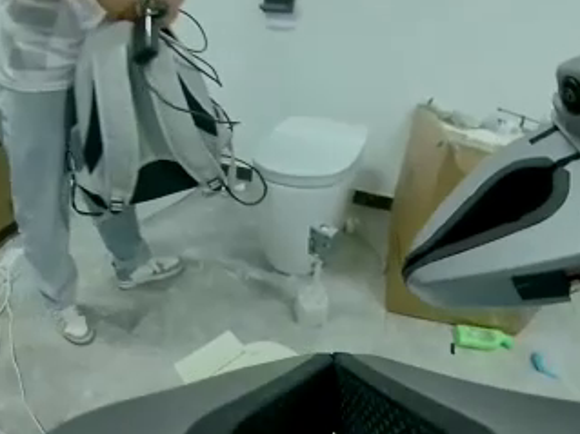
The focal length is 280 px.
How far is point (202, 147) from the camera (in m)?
0.609
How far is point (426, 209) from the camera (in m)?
0.809
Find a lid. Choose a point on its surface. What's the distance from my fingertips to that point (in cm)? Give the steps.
Where the fingertips would meet: at (351, 346), depth ≈ 11.0 cm
Lid: at (302, 149), depth ≈ 101.7 cm
Ahead = object depth − fingertip depth = 101.7 − 11.0 = 90.7 cm
Right of the fingertips ≈ -12.0 cm
Down from the fingertips ≈ -31.9 cm
Distance = √(ahead² + right² + down²) = √(90.7² + (-12.0)² + (-31.9)²) = 96.9 cm
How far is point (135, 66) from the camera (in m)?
0.456
